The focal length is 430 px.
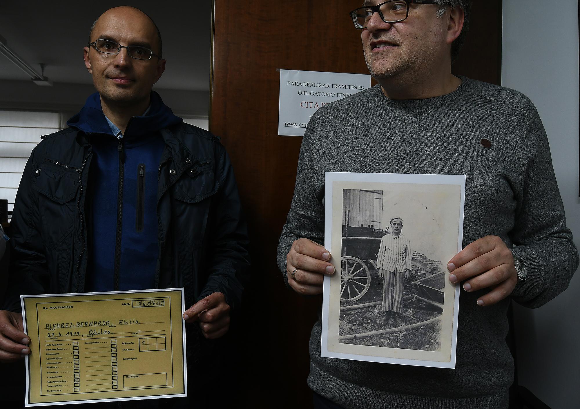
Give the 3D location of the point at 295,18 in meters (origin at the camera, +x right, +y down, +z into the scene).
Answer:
(0.03, -0.79, 1.82)

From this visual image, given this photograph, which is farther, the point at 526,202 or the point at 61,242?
the point at 61,242

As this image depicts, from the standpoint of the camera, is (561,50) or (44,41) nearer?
(561,50)

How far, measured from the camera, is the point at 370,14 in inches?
41.6

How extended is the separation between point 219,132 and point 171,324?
2.97ft

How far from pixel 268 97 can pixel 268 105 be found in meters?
0.03

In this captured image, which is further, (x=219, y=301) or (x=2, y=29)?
(x=2, y=29)

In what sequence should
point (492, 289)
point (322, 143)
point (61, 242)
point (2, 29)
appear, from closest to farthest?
point (492, 289) < point (322, 143) < point (61, 242) < point (2, 29)

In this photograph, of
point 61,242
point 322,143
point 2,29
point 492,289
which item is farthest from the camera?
point 2,29

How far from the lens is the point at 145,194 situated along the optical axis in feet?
4.51

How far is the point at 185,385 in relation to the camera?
1113mm

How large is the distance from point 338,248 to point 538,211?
476mm

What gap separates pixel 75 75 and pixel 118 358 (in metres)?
8.58

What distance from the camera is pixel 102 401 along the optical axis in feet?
3.58

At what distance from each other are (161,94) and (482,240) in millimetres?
8694

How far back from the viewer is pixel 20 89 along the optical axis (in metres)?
8.71

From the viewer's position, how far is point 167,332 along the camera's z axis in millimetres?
1120

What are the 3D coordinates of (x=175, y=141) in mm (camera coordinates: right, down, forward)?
(-382, -209, 1435)

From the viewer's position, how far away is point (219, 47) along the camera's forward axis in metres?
1.77

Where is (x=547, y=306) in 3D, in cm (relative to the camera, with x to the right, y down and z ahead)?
(95, 37, 157)

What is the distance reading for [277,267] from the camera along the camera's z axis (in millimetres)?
1818

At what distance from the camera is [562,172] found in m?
1.53

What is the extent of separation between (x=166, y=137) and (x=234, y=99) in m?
0.45
